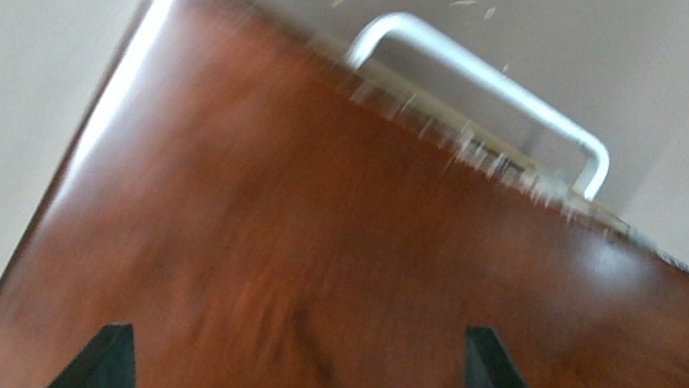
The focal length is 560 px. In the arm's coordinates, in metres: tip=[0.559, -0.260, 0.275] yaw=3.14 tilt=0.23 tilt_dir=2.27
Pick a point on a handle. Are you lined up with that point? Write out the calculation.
Handle: pixel (544, 113)
Going straight down, the gripper lands at: (283, 228)
Offset right in the picture ≈ 0.234 m
Offset up in the picture ≈ -0.015 m, ignoring height (the point only appears above the landing spot because of the viewpoint)
Picture right, in the arm's axes = (cos(yaw), sin(yaw)) = (cos(3.14), sin(3.14)) = (-1.000, 0.002)
Picture up, in the arm's axes = (-sin(yaw), cos(yaw)) = (-0.002, -1.000)
Move = offset right · picture right + offset up · picture up = 0.234 · (-1.000, 0.002) + (-0.015) · (-0.002, -1.000) = (-0.234, 0.015) m
Goal = tip + move = (0.559, -0.260) + (-0.234, 0.015) = (0.325, -0.245) m
Length of the move = √((-0.234)² + 0.015²) = 0.234 m
Lined up (within 0.02 m)? 0.234 ≥ 0.02, so no
